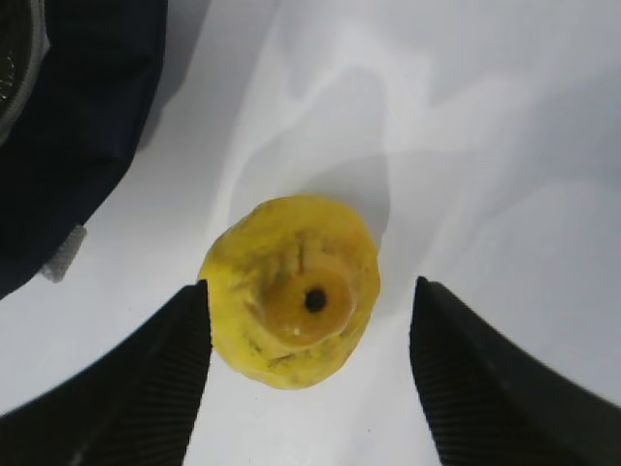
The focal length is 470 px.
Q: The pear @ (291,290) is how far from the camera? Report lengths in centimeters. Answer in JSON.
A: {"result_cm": 14.3}
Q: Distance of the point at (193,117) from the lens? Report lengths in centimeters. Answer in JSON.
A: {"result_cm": 21.7}
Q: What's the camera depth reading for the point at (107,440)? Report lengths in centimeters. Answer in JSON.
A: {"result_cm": 6.3}
